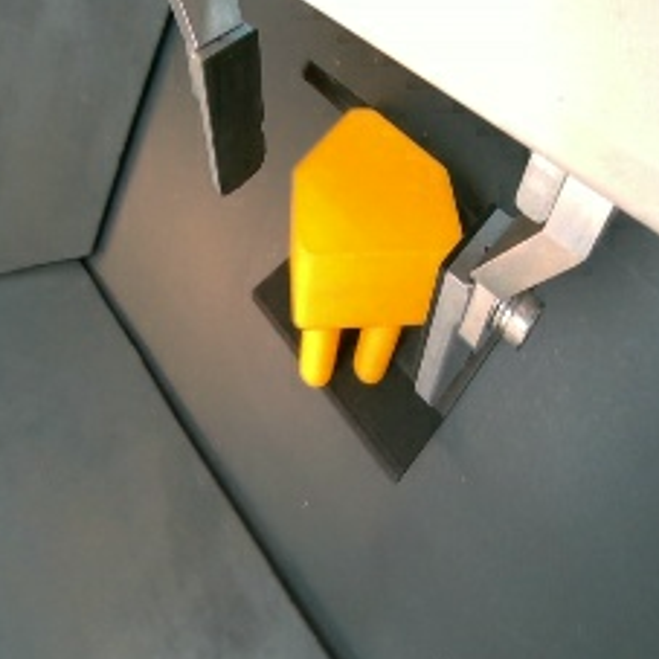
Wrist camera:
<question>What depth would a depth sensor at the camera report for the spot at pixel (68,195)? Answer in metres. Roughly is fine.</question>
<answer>The depth is 0.37 metres.</answer>
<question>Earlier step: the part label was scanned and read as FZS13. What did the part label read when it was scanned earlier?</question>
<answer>It read FZS13.</answer>
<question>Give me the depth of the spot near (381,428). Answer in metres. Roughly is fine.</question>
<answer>Looks like 0.25 metres.</answer>
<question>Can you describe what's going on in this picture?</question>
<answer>A plug-shaped piece with two rounded prongs is seen up close between the fingers of a gripper. Below it is a flat black piece on a dark grey surface, with dark panels along the left side. A pale, out-of-focus shape covers the upper right corner.</answer>
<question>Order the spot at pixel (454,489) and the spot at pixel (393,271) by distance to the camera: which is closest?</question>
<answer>The spot at pixel (393,271), by the look of it.</answer>
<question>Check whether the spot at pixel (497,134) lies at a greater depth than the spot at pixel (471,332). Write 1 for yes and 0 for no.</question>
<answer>1</answer>
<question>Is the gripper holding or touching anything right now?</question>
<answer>The right finger appears to be touching the side of the two-pronged piece, but the left finger is clear of it, so it isn't gripped.</answer>
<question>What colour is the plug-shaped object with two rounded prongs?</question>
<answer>It is a bright yellow-orange.</answer>
